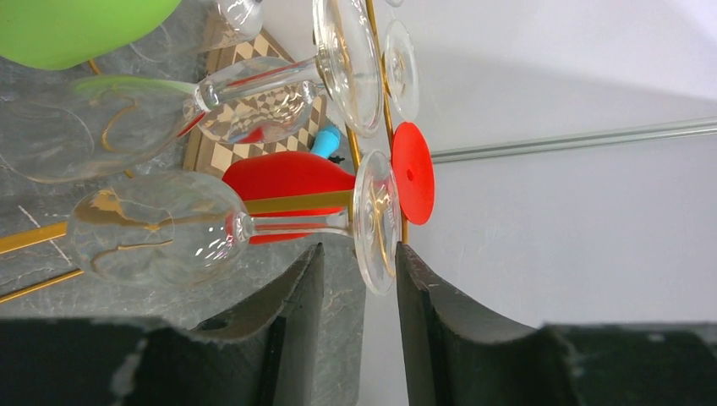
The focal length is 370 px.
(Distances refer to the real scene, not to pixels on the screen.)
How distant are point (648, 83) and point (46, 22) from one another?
898 mm

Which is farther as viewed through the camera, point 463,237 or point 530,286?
point 463,237

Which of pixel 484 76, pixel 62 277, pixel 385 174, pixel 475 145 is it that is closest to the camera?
pixel 385 174

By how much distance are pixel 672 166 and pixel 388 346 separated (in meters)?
0.790

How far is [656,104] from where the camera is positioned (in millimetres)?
767

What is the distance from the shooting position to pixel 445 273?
95.0cm

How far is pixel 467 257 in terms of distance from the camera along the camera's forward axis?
94.0 cm

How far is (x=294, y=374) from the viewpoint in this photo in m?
0.077

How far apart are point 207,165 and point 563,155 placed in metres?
0.833

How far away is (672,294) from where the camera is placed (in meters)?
0.755

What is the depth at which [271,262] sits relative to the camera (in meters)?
0.631

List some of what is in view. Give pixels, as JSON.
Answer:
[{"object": "wine glass rack", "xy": [296, 203]}]

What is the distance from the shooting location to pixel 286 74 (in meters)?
0.168

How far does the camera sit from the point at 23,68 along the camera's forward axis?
0.331 metres

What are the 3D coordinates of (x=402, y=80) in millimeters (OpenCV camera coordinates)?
(28, -90, 266)

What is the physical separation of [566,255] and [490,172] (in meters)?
0.274

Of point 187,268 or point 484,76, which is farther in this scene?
point 484,76

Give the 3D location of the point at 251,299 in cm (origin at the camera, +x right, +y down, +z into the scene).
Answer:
(-2.7, 2.3, 8.8)
